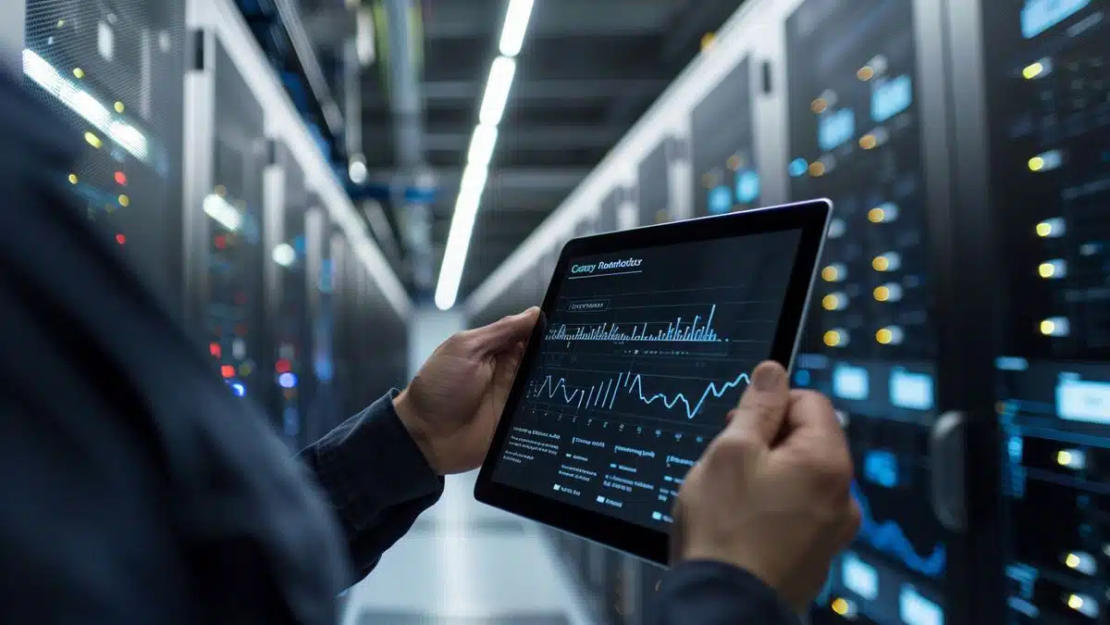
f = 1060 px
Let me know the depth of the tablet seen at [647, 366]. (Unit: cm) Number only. 61.3
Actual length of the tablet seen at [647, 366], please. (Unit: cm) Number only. 25.0
